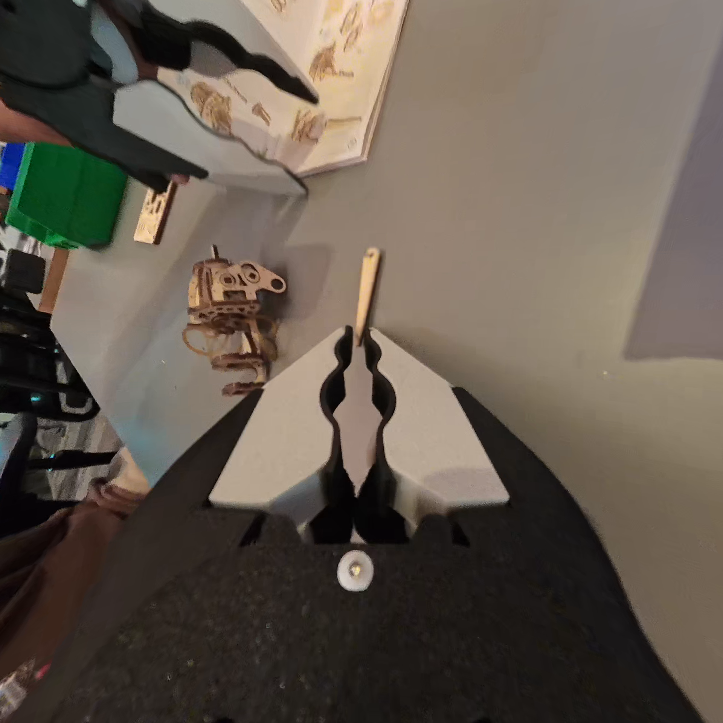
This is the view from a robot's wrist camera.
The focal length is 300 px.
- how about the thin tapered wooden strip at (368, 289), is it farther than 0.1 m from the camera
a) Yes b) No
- a
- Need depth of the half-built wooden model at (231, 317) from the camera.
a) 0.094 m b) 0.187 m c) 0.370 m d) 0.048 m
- b
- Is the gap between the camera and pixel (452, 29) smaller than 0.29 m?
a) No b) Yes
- b
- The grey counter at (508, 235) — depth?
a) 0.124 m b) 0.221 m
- a
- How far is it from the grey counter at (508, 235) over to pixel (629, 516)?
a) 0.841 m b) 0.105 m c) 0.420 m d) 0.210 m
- b
